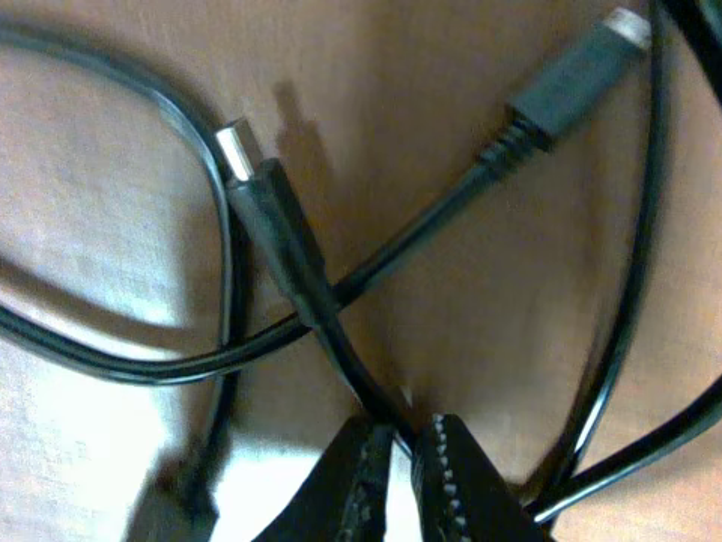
[request] camera to the surface at 244,167 distance pls
[reply] 82 mm
[request] How far off is the surface at 640,161 from whoever took this picture?
[reply] 89 mm
[request] Camera-to-surface at 470,173 range?
[reply] 87 mm
[request] Is the surface at 447,101 nearer than 100 mm to the camera or not? (Y/N)
[reply] Y
[request] From the camera's point of view, is the surface at 163,300 more than 40 mm away? (Y/N)
[reply] Y
[request] Report the depth value at the surface at 618,220.
[reply] 91 mm
